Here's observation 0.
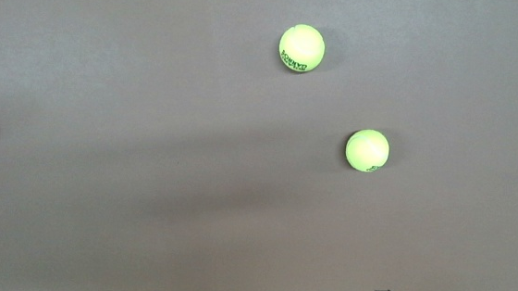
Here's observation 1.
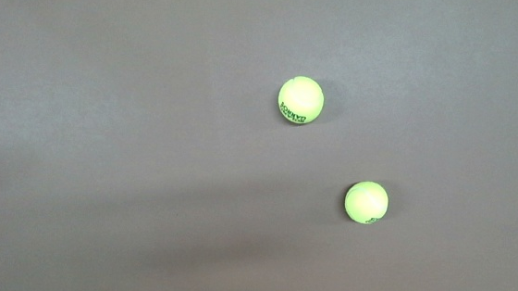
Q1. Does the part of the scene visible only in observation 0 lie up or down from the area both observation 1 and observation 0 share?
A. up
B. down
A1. B

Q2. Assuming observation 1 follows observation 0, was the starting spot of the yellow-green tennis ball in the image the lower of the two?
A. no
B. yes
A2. A

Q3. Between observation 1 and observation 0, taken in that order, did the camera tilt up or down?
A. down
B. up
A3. A

